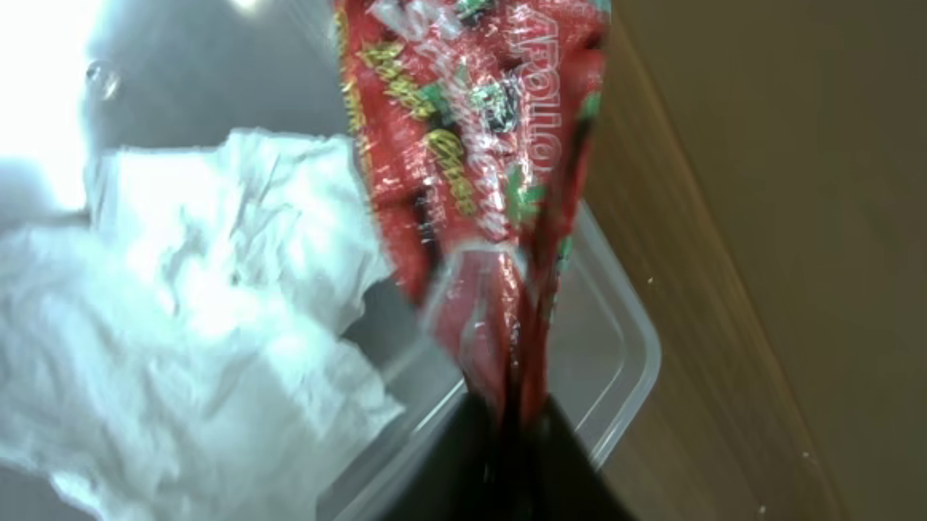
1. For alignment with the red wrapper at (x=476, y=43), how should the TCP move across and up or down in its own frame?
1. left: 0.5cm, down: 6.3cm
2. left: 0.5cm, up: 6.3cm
2.
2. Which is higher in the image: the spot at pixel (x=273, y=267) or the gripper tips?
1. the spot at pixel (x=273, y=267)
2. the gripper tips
1.
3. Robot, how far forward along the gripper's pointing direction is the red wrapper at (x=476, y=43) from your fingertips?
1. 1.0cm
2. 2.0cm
2.
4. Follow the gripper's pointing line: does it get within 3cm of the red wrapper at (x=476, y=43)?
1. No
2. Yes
1.
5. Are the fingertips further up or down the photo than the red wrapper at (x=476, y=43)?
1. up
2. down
2.
